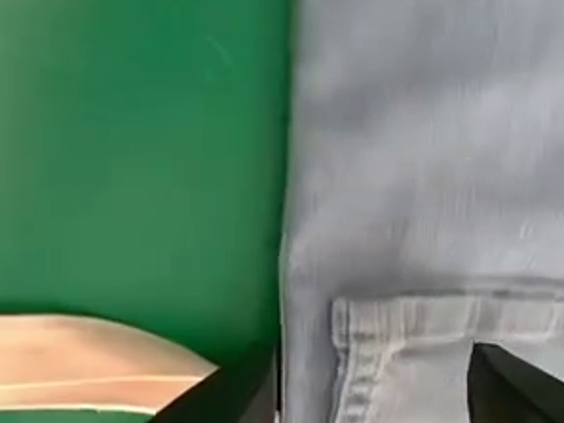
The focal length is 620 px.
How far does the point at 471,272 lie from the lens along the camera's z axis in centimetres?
24.9

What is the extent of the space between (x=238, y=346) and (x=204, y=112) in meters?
0.093

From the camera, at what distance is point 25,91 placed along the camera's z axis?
18.6cm

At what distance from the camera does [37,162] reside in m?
0.194

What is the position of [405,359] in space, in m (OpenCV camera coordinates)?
(0.052, 0.062, 0.252)

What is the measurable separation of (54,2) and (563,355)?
247mm

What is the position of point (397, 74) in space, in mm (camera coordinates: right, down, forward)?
(39, -46, 210)

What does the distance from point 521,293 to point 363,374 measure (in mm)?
76

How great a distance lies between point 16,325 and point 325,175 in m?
0.119

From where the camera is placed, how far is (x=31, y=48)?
182 millimetres

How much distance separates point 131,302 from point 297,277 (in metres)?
0.061

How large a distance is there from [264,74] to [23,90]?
7.2 cm

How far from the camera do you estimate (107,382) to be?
22.7 cm

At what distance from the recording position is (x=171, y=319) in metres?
0.228

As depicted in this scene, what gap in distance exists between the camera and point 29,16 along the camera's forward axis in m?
0.179

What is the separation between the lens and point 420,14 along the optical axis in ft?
0.669

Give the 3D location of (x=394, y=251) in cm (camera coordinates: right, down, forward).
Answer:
(4.4, 1.6, 23.8)

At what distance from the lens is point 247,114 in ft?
0.667
